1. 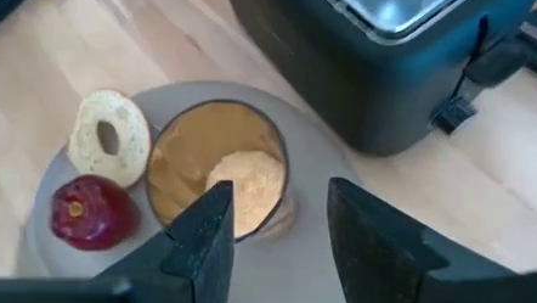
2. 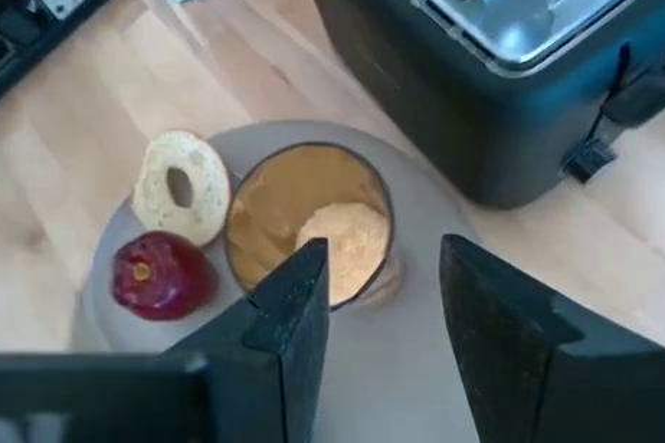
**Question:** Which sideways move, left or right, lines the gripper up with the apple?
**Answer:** left

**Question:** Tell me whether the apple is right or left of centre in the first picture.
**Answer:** left

